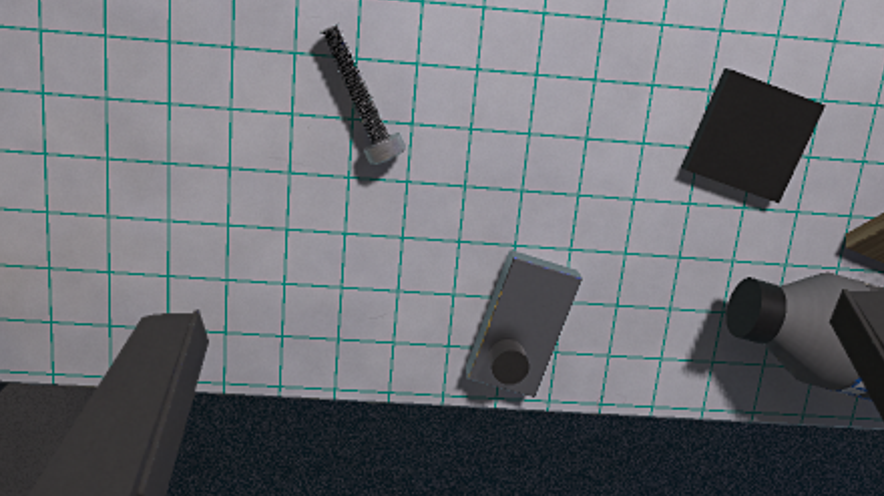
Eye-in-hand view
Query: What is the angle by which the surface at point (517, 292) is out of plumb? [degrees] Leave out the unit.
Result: 90
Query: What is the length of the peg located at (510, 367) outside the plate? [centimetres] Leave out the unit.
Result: 1.3
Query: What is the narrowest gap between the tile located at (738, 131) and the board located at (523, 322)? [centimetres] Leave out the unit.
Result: 7.3
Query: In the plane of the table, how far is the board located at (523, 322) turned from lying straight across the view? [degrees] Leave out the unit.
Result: 71
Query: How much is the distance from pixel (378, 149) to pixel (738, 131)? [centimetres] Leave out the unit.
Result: 17.4
